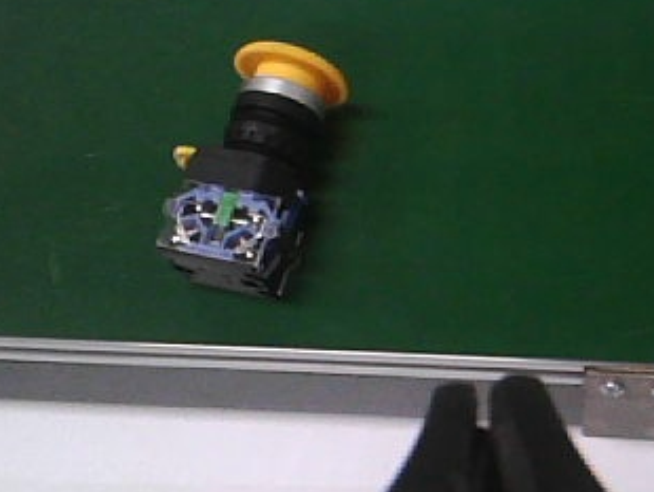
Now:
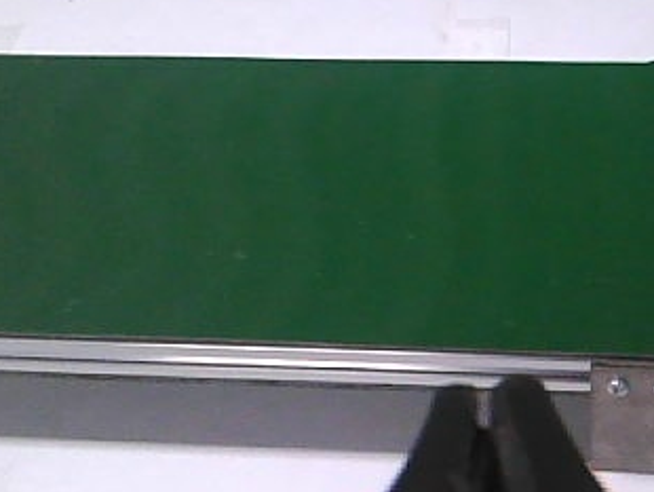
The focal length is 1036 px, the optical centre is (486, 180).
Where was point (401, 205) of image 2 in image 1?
[375, 168]
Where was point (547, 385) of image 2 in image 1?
[544, 379]
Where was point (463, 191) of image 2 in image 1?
[443, 149]
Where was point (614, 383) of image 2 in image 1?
[610, 385]
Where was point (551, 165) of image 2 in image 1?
[543, 116]
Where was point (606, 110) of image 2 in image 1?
[605, 43]
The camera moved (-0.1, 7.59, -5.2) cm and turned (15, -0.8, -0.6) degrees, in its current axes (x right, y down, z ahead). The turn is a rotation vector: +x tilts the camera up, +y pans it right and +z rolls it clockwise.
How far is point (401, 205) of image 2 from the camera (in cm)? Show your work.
In image 1: (375, 168)
Lens distortion: small
With the camera's turn undone = (375, 168) rotated by (-15, 0.8, 0.6) degrees = (385, 443)
Shift in y = 443 - 205 = 238 px
Pixels from centre = 443 - 180 = 263 px
Depth = (focal length × move down - pixels from centre × move ahead) / shift = (1036 × 7.59 - 263 × (-5.2)) / 238 = (7863.24 - (-1367.6)) / 238 = 9230.84 / 238 = 38.8 cm
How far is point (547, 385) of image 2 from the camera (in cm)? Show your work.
In image 1: (544, 379)
Lens distortion: small
With the camera's turn undone = (544, 379) rotated by (-15, 0.8, 0.6) degrees = (561, 684)
Shift in y = 684 - 385 = 299 px
Pixels from centre = 684 - 180 = 504 px
Depth = (focal length × move down - pixels from centre × move ahead) / shift = (1036 × 7.59 - 504 × (-5.2)) / 299 = (7863.24 - (-2620.8)) / 299 = 10484.04 / 299 = 35.1 cm
